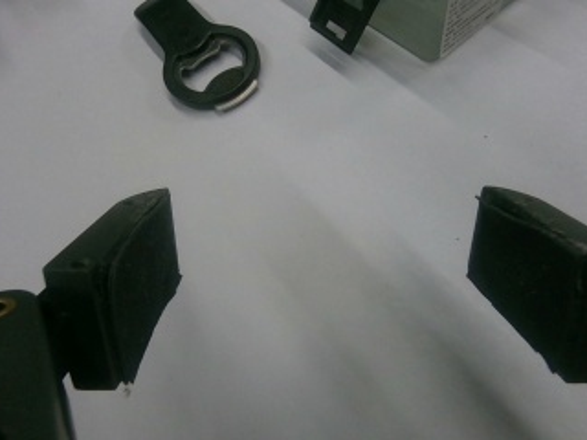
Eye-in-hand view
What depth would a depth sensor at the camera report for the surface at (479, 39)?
Estimated at 6.6in.

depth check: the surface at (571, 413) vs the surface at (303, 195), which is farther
the surface at (303, 195)

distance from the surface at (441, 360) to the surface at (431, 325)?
They're about 0.4in apart.

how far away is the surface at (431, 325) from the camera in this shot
Roughly 4.8in.

